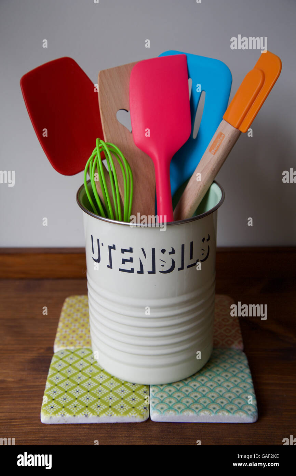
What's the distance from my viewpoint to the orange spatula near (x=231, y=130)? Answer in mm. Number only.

565

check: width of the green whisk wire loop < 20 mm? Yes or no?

no

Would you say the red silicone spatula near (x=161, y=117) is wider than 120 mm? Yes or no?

no

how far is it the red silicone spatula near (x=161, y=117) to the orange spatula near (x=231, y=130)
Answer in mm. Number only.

74

